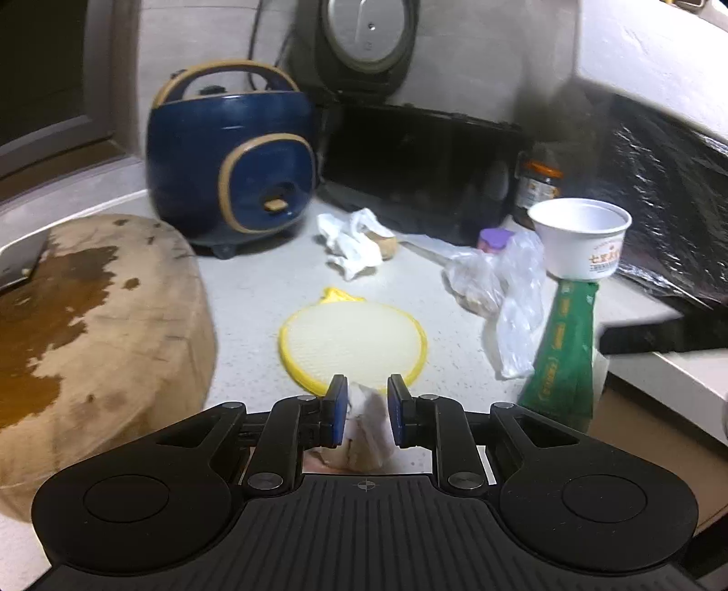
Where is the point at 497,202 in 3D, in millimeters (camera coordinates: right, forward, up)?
(181, 424, 133)

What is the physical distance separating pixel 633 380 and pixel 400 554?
16.22 inches

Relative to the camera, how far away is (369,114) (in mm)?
414

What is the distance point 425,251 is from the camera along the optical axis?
42.3cm

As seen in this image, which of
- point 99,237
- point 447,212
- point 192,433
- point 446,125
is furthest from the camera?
point 447,212

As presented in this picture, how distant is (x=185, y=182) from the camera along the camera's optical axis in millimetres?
295

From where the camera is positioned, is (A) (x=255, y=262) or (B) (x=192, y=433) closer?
(B) (x=192, y=433)

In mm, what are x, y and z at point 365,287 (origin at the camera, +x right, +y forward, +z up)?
(1, 345, 12)

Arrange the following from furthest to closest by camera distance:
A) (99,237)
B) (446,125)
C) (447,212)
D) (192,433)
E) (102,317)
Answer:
(447,212) > (446,125) > (99,237) > (102,317) > (192,433)

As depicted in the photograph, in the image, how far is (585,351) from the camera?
0.259 meters

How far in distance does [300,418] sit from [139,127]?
51.9cm

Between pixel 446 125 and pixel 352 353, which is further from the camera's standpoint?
pixel 446 125

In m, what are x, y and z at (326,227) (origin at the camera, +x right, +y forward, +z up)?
(-0.044, 0.393, 0.086)

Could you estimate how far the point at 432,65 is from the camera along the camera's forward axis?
0.601 meters

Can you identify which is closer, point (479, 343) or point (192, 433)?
point (192, 433)

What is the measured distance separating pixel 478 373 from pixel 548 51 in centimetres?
61.9

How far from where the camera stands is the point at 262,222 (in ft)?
1.129

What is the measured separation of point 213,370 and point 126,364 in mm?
76

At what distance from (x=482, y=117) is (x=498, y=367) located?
554 millimetres

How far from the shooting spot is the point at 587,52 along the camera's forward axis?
284 millimetres

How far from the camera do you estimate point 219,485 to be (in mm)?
56

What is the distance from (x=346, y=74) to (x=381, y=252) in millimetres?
355

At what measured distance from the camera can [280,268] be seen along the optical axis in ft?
1.189
